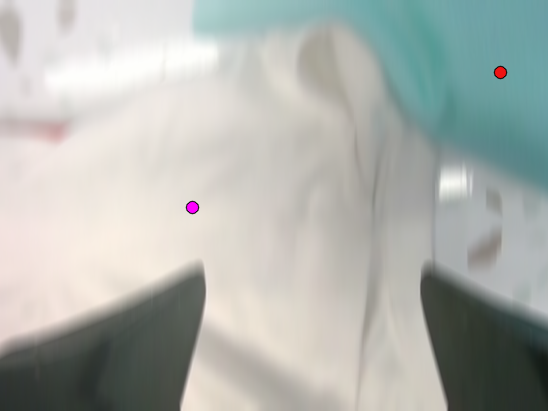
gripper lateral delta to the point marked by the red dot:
right 67 millimetres
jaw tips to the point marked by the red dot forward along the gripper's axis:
47 millimetres
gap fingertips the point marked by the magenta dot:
94 millimetres
